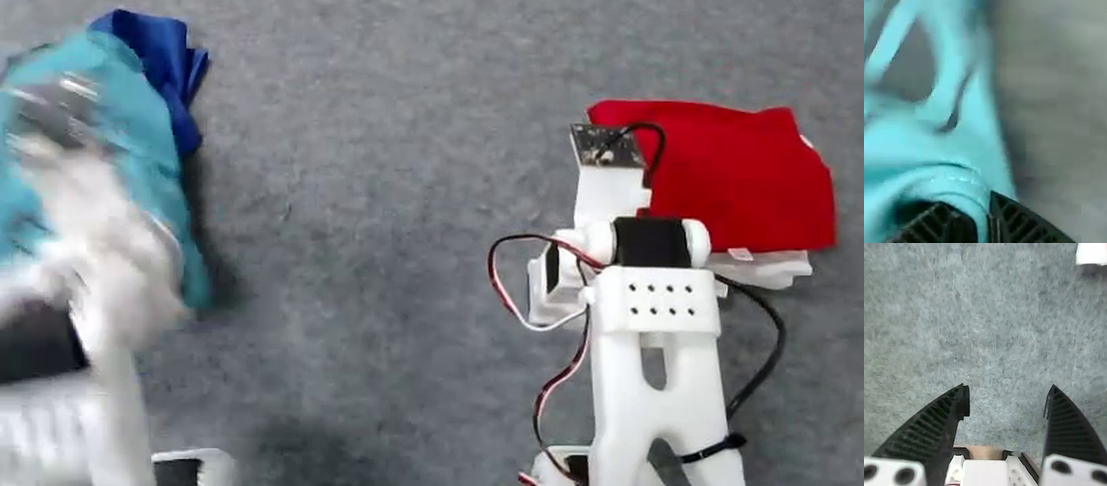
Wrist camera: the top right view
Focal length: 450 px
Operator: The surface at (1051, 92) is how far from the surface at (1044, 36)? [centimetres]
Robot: 3.9 centimetres
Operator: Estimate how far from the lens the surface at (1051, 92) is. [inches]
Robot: 11.4 inches
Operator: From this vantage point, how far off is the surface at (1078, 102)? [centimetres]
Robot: 28.8 centimetres
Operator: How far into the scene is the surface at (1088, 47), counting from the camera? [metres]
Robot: 0.295 metres
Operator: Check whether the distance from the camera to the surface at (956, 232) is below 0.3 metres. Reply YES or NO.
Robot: YES
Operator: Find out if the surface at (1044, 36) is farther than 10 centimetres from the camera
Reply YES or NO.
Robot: YES
